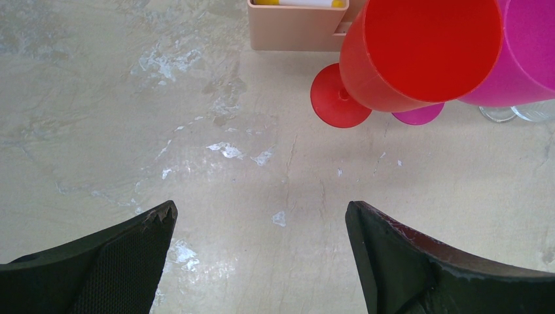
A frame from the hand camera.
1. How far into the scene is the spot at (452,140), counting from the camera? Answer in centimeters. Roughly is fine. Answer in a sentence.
In this image, the depth of the spot at (452,140) is roughly 33 cm.
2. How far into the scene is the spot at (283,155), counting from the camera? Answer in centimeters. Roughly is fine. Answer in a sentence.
In this image, the depth of the spot at (283,155) is roughly 31 cm.
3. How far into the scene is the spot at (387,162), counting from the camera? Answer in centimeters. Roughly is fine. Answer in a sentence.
In this image, the depth of the spot at (387,162) is roughly 32 cm.
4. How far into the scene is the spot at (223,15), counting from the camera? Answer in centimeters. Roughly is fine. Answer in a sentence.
In this image, the depth of the spot at (223,15) is roughly 31 cm.
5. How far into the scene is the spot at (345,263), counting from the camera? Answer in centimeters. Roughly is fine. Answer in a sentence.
In this image, the depth of the spot at (345,263) is roughly 32 cm.
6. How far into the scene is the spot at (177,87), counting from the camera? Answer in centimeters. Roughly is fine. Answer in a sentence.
In this image, the depth of the spot at (177,87) is roughly 31 cm.
